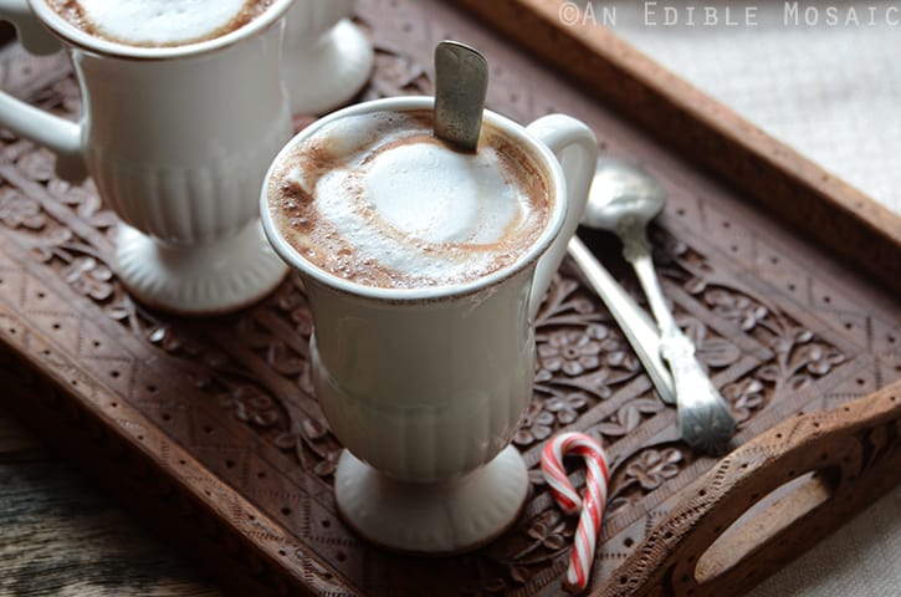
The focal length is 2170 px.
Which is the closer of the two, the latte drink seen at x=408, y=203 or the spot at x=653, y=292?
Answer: The latte drink seen at x=408, y=203 is the nearer one.
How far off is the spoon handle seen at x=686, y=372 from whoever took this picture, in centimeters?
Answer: 70.3 cm or so.
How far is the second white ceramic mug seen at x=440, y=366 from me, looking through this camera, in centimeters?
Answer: I'd say 61.2 cm.
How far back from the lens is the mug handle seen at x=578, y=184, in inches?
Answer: The mug handle seen at x=578, y=184 sits about 25.1 in away.
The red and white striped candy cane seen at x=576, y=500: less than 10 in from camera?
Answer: Nope.
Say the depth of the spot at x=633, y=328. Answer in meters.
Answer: Looks like 0.720 m.
